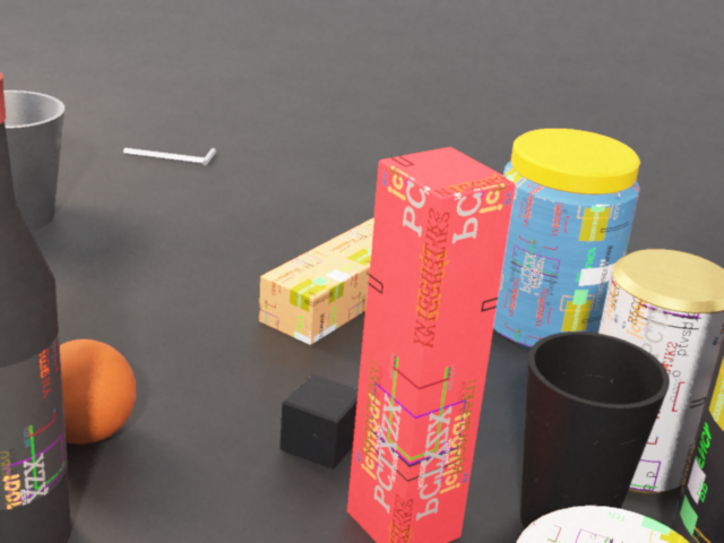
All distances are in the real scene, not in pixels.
- Determine the distance from the point at (510, 267) to the point at (424, 301). Answer in a sentence.
- A string stretched from the point at (510, 267) to the point at (424, 301) would measure 9.8 inches.
- Compare the depth of the jar @ (563, 232) and the ball @ (95, 390); which is closer to the camera? Answer in a sentence.
- Between the jar @ (563, 232) and the ball @ (95, 390), the one more in the foreground is the ball.
- Need the farther of the cup @ (585, 432) and the cube @ (319, 421) from the camera. Answer in a sentence.
- Given the cup @ (585, 432) and the cube @ (319, 421), the farther one from the lens is the cube.
